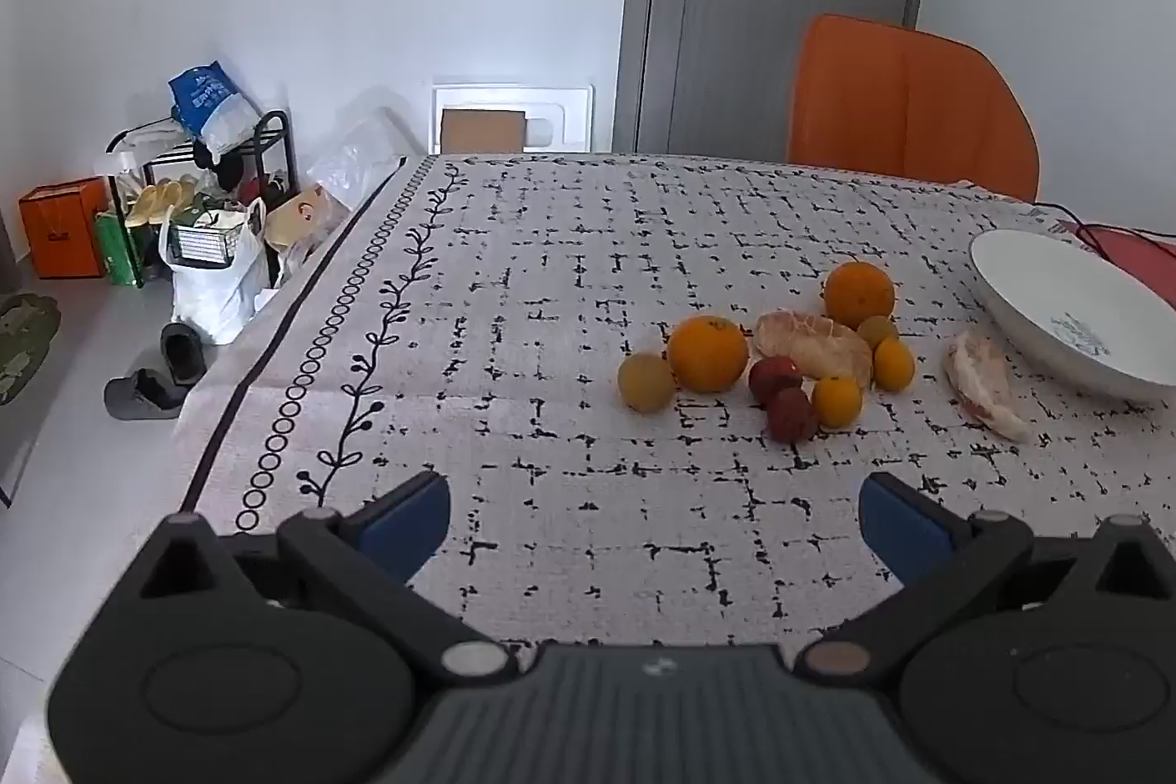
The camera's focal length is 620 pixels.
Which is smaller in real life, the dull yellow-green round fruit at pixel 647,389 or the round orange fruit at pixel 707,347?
The dull yellow-green round fruit
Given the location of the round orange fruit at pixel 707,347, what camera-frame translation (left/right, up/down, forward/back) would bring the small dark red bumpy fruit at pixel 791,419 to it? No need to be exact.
Left 4 centimetres, then up 3 centimetres, then forward 2 centimetres
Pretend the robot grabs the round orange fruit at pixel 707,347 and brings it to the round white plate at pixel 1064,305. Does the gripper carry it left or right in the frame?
Right
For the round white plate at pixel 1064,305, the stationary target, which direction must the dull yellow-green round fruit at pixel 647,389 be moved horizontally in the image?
Right
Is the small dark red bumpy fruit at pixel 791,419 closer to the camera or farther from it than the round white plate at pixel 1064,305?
Closer
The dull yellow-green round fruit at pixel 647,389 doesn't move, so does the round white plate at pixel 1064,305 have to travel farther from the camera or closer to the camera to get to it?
Closer
